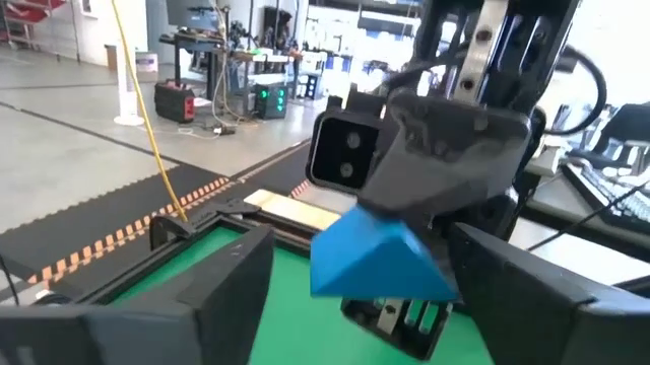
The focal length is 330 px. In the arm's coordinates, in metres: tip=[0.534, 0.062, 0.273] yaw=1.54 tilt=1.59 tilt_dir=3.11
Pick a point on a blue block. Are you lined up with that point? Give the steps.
Blue block: at (374, 260)
Going straight down, the gripper lands at: (358, 243)
Gap right in the picture ≈ 0.001 m
Gap up in the picture ≈ -0.022 m
Picture right, in the arm's axes = (cos(yaw), sin(yaw)) = (cos(1.54), sin(1.54)) = (0.031, 1.000)
Picture up, in the arm's axes = (-sin(yaw), cos(yaw)) = (-1.000, 0.031)
Move = gap right × picture right + gap up × picture up = 0.001 × (0.031, 1.000) + (-0.022) × (-1.000, 0.031) = (0.022, 0.000) m
Target = tip + move = (0.534, 0.062) + (0.022, 0.000) = (0.556, 0.062) m
Distance to move = √(0.022² + 0.000²) = 0.022 m
Lined up (within 0.02 m)? 0.022 ≥ 0.02, so no
